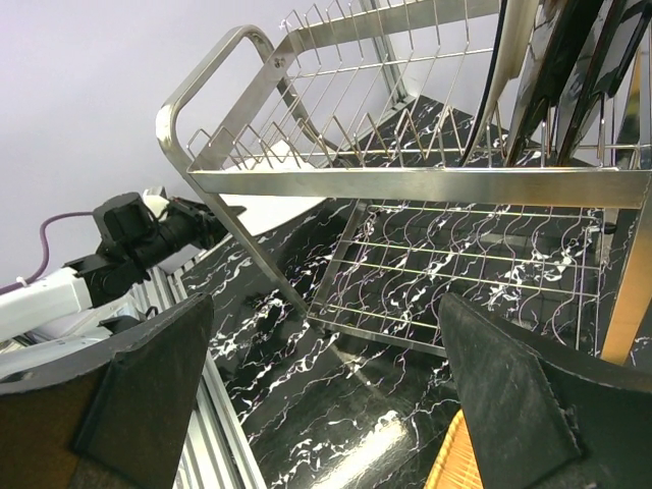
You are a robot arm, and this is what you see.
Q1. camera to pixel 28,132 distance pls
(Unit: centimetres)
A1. 68.1 cm

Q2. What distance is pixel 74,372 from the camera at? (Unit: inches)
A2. 3.0 in

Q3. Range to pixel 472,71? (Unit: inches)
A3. 29.2 in

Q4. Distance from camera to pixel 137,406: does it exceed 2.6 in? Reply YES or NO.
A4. YES

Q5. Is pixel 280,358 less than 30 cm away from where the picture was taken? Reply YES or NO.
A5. NO

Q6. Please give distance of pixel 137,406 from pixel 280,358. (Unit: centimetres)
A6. 58.6 cm

